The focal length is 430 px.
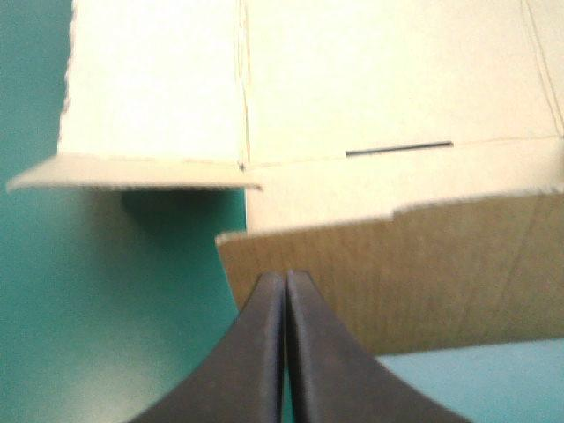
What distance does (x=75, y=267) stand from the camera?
223 mm

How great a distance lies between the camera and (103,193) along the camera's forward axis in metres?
0.237

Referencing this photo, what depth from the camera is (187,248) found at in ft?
0.735

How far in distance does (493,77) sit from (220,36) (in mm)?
163

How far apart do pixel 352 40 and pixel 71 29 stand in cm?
17.3

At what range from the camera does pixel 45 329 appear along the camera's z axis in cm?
21.3

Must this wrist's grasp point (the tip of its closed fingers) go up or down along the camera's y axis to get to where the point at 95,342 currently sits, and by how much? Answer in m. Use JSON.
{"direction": "down", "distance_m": 0.041}

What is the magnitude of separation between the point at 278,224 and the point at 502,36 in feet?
0.576

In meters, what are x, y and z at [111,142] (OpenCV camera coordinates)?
(-0.093, -0.026, 0.243)

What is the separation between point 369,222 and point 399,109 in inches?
5.41

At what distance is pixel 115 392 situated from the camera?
0.663 ft

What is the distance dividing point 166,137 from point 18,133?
8.6 cm

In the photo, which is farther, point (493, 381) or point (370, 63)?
point (370, 63)

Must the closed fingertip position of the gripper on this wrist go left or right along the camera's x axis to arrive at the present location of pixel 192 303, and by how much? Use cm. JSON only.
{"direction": "left", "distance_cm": 4.4}

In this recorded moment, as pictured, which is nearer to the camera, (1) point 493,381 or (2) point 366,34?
(1) point 493,381

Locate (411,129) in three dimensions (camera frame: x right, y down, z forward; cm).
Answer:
(7.4, -3.4, 24.3)

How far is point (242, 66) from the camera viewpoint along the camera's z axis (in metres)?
0.262

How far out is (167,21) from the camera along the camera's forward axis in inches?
10.71

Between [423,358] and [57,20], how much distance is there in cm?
28.6

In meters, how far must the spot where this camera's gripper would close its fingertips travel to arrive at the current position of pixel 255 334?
0.036

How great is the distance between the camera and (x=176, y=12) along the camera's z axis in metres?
0.274

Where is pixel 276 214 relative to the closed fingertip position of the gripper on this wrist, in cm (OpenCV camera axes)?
(-0.3, -1.9, 10.7)

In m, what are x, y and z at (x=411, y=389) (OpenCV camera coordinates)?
(0.020, 0.030, 0.066)

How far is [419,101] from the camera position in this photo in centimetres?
24.9

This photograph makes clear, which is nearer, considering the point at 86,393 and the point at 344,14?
the point at 86,393
